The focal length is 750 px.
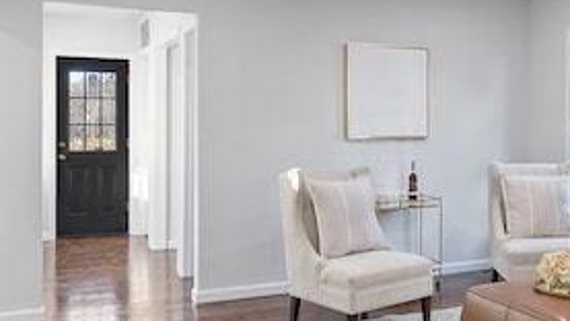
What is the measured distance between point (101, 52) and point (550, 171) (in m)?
5.35

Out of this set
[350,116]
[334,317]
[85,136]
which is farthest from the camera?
[85,136]

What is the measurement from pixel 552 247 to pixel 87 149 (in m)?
5.72

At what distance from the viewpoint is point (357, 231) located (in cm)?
472

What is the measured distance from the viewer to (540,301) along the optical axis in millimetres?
3488

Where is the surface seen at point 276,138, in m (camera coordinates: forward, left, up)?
(5.70, 0.05, 0.17)

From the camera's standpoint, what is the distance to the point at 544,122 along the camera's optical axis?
630cm

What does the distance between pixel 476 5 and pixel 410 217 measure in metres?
1.94

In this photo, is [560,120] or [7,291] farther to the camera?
[560,120]

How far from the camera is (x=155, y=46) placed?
307 inches

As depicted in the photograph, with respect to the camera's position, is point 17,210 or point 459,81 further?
point 459,81

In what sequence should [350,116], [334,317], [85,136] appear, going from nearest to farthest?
[334,317]
[350,116]
[85,136]

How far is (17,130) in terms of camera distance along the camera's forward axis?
16.7 feet

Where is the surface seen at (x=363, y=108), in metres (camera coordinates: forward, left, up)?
(5.95, -0.63, 0.42)

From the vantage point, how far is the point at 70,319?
5.18 metres

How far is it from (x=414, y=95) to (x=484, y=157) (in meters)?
0.91

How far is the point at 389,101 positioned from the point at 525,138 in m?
1.44

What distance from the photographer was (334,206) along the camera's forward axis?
4657 millimetres

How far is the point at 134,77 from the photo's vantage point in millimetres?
8909

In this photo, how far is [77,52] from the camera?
8.70 meters

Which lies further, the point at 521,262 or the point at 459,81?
the point at 459,81

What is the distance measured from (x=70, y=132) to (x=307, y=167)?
13.3 ft

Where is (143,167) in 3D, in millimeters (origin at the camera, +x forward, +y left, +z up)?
(8645, 1540, -71)
